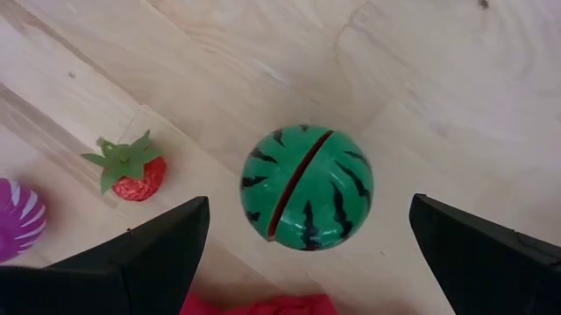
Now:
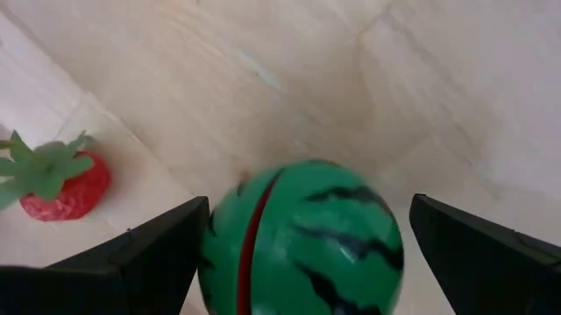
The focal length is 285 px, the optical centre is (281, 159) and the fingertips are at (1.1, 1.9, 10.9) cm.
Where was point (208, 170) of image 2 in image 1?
[241, 148]
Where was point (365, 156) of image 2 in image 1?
[350, 121]
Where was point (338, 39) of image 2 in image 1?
[321, 43]
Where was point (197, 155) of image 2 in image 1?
[233, 138]
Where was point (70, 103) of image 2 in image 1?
[129, 114]
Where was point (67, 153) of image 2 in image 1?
[137, 148]
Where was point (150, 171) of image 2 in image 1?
[196, 157]
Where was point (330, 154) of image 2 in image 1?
[326, 123]
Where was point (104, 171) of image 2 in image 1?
[162, 161]
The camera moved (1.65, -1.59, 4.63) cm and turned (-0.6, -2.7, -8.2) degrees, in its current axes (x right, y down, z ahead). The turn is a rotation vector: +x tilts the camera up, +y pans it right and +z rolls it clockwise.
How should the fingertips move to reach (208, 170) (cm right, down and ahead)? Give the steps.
Same point in image 1: (241, 148)
Lens distortion: small
With the camera's turn undone = (241, 148) rotated by (0.6, 2.7, 8.2) degrees = (257, 140)
Disparity in x = 257 - 208 = 49 px
Pixels from centre = 257 - 281 = -24 px
Depth = (focal length * move right - pixels from centre * move ahead) / disparity = (285 * 1.65 - (-24) * 4.63) / 49 = (470.25 - (-111.12)) / 49 = 581.37 / 49 = 11.9 cm
Right of the camera = (x - centre x) * depth / focal length = (208 - 281) * 11.9 / 285 = -3.0 cm
Down from the camera = (y - centre y) * depth / focal length = (170 - 159) * 11.9 / 285 = 0.5 cm
Offset = (right, down, depth) - fingertips = (-3.0, 0.5, 11.9) - (1.1, 1.9, 10.9) = (-4.1, -1.4, 1.0) cm
If I closed now, would that point be between the fingertips? maybe
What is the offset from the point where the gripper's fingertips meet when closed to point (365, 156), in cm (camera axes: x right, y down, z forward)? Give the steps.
Same point in image 1: (350, 121)
Lens distortion: small
With the camera's turn undone = (350, 121) rotated by (0.6, 2.7, 8.2) degrees = (369, 129)
Disparity in y = 129 - 156 = -27 px
Pixels from centre = 129 - 159 = -30 px
Depth = (focal length * move down - pixels from centre * move ahead) / disparity = (285 * (-1.59) - (-30) * 4.63) / (-27) = (-453.15 - (-138.9)) / (-27) = -314.25 / (-27) = 11.6 cm
Right of the camera = (x - centre x) * depth / focal length = (365 - 281) * 11.6 / 285 = 3.4 cm
Down from the camera = (y - centre y) * depth / focal length = (156 - 159) * 11.6 / 285 = -0.1 cm
Offset = (right, down, depth) - fingertips = (3.4, -0.1, 11.6) - (1.1, 1.9, 10.9) = (2.3, -2.0, 0.7) cm
If I closed now, would that point be between the fingertips? maybe
